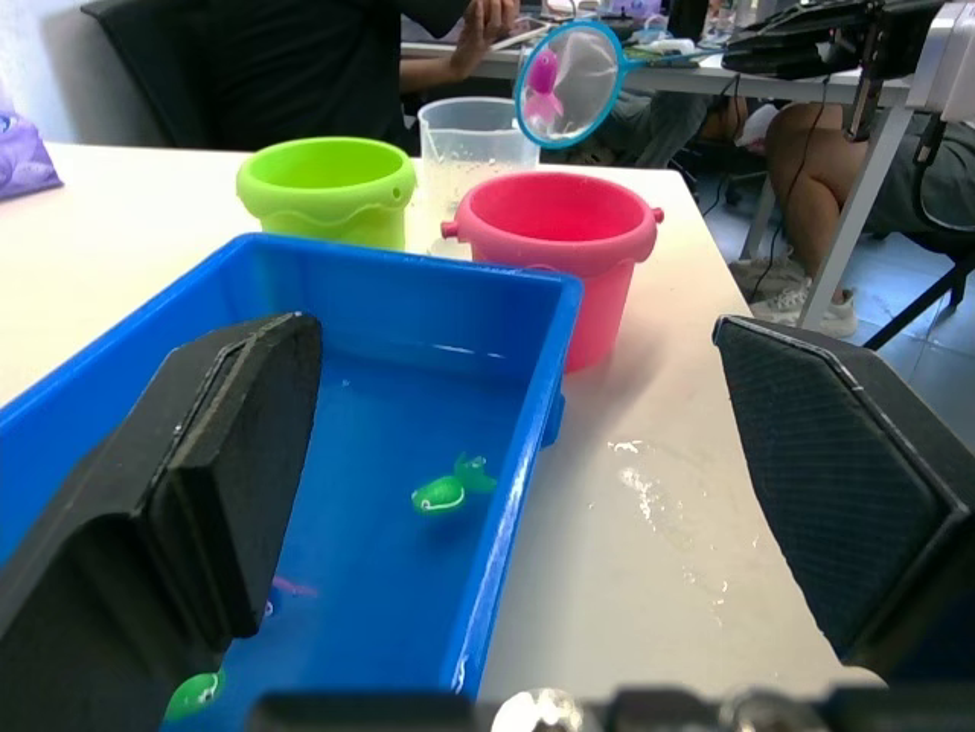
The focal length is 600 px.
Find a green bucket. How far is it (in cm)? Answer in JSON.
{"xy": [296, 199], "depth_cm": 34.8}
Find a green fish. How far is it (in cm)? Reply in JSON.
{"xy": [445, 494], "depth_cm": 25.0}
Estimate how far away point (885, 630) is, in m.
0.06
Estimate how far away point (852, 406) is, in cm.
6.6
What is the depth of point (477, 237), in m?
0.32
